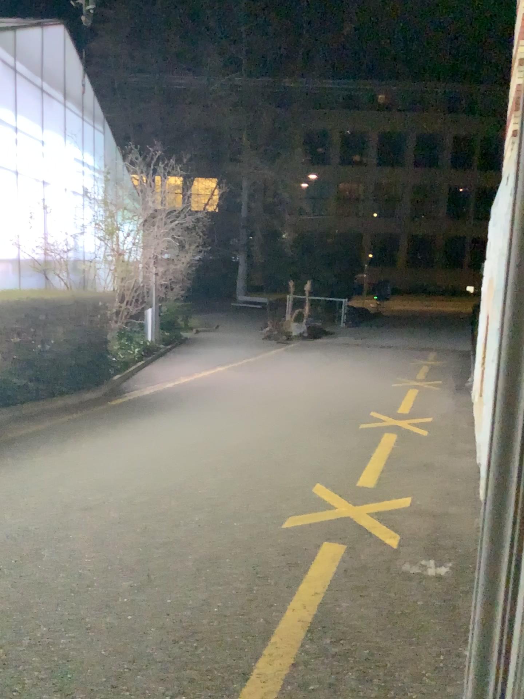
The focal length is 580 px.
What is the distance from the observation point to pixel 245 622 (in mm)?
2926

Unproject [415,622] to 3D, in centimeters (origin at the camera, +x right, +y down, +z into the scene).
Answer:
(78, 142, 293)

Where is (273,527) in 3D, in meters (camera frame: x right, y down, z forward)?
(0.08, 1.30, 4.07)

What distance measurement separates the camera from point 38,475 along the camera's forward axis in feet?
16.2

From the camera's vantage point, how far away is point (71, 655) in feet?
8.67

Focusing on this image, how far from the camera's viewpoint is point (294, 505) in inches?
175

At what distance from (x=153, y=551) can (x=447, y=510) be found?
2.20 metres

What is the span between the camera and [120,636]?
279cm

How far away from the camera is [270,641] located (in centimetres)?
278

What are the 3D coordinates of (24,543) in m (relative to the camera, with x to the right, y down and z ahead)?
(-1.52, 1.29, 3.71)

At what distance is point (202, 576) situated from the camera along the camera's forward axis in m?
3.37

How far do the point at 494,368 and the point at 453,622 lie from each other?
2561 millimetres

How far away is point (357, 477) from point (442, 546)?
4.15ft

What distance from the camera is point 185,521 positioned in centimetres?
412

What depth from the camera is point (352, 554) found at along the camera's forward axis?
12.0 feet
